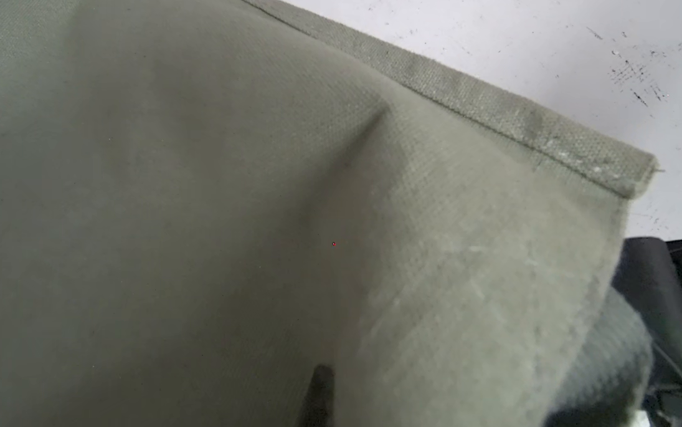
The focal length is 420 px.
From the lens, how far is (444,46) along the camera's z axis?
0.441 meters

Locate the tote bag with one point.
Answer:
(131, 200)

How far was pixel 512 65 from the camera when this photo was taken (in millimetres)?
435

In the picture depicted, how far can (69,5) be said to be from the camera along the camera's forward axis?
0.165 m

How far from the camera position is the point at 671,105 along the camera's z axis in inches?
16.71

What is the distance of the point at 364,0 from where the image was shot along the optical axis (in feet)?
1.513

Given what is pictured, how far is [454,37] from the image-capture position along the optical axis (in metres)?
0.447

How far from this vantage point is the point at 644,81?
17.10 inches

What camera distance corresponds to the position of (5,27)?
159mm
